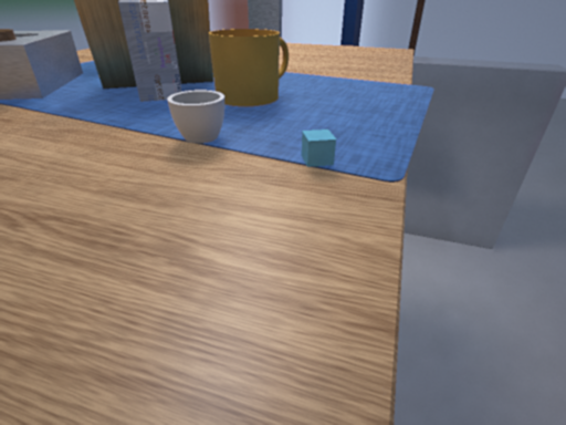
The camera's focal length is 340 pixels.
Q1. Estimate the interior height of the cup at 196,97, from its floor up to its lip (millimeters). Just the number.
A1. 40

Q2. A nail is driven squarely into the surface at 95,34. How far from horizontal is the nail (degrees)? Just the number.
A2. 17

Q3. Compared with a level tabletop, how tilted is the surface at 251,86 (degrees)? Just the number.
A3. 89

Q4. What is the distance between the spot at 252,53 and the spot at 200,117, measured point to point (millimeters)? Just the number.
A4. 152

